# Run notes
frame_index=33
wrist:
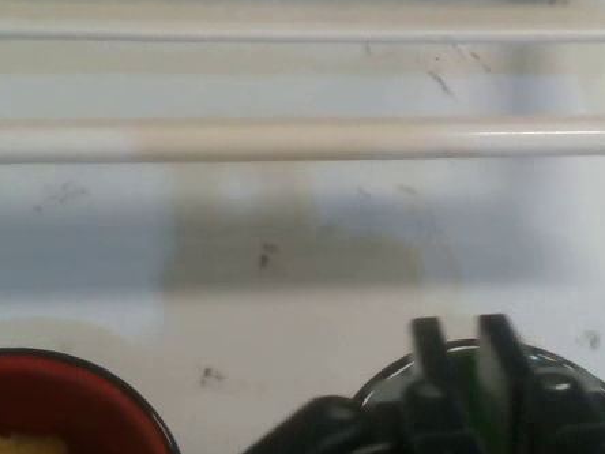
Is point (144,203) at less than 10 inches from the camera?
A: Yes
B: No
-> B: No
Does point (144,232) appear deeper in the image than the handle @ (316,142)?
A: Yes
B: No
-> A: Yes
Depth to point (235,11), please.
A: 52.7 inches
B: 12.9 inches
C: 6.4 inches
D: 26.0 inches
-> B: 12.9 inches
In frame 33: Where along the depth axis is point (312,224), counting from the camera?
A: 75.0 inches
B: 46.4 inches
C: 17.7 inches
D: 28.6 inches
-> C: 17.7 inches
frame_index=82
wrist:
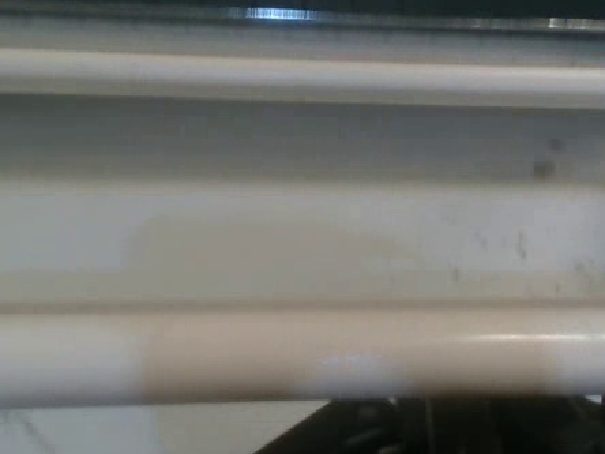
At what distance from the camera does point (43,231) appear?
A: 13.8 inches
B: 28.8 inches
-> A: 13.8 inches
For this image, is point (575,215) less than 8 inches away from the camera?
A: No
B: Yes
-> A: No
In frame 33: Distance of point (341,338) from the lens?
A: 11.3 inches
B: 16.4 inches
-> B: 16.4 inches
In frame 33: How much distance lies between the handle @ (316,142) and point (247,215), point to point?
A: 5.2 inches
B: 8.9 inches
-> A: 5.2 inches
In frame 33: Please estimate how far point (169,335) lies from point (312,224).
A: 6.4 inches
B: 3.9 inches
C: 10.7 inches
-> B: 3.9 inches
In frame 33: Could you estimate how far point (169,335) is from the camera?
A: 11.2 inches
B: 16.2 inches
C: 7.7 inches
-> B: 16.2 inches
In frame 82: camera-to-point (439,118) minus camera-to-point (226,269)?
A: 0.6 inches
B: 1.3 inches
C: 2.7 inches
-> C: 2.7 inches
